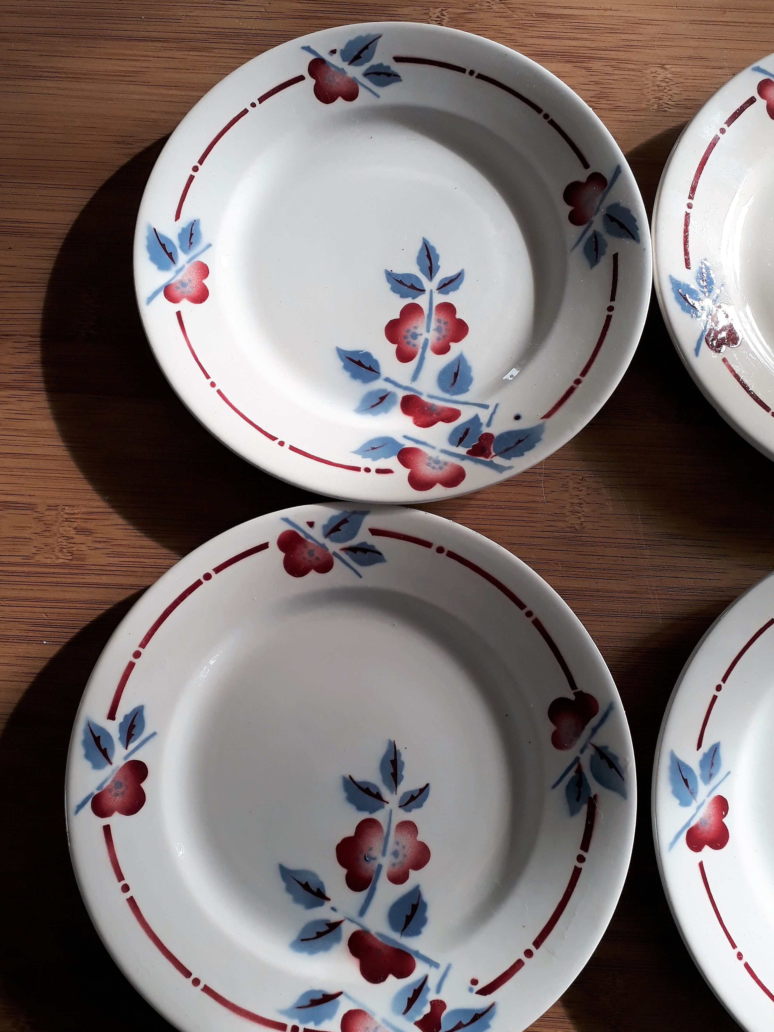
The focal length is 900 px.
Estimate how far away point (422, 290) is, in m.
0.345
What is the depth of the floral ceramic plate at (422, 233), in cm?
35.6
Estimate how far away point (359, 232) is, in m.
0.345
